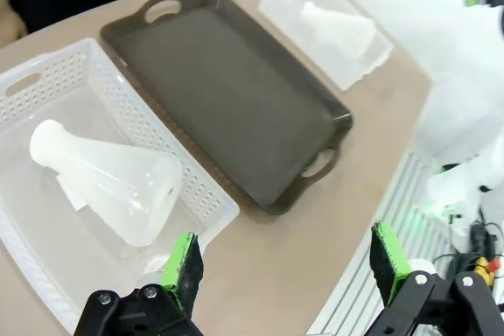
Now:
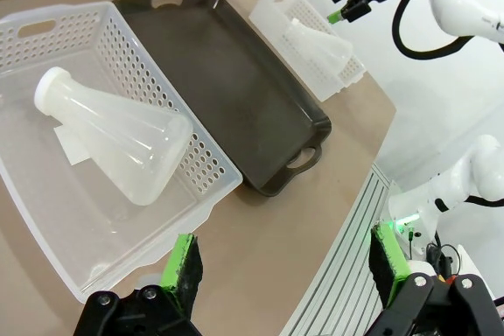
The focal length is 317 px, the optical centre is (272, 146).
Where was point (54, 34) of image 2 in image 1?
[43, 83]
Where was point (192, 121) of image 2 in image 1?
[182, 155]
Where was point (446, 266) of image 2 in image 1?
[490, 244]
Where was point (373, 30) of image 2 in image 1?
out of view
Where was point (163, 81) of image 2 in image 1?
[150, 116]
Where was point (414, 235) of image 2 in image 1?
[454, 217]
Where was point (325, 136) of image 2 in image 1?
[346, 132]
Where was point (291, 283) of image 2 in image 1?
[306, 299]
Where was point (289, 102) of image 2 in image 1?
[305, 99]
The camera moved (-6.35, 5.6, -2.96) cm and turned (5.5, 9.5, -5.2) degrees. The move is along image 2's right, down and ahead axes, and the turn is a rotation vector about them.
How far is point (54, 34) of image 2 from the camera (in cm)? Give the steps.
Same point in image 1: (43, 83)
Lens distortion: too large to triangulate
Estimated depth ≈ 30.2 cm
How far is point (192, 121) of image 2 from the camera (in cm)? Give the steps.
Same point in image 1: (182, 155)
Lens distortion: small
Without the rotation = (182, 155) rotated by (-5.5, -9.5, 5.2) degrees = (119, 176)
Shift in x = 119 - 192 = -73 px
Pixels from centre = 119 - 272 = -153 px
Depth = (focal length × move right - pixels from centre × move ahead) / shift = (317 × (-6.35) - (-153) × (-2.96)) / (-73) = (-2012.95 - 452.88) / (-73) = -2465.83 / (-73) = 33.8 cm
